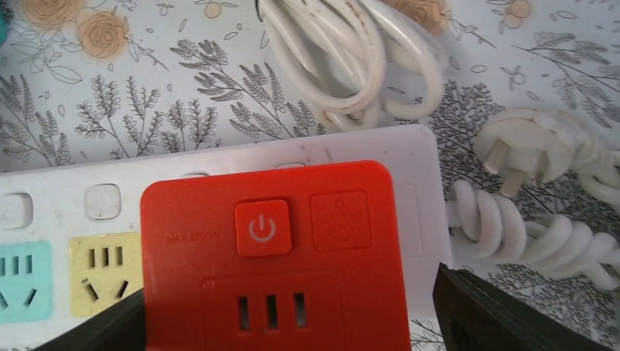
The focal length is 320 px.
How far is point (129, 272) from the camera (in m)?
0.133
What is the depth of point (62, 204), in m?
0.139
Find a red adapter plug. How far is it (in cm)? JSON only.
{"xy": [270, 248], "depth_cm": 6.6}
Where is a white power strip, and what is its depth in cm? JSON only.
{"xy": [73, 197], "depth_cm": 13.8}
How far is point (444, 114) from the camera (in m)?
0.157
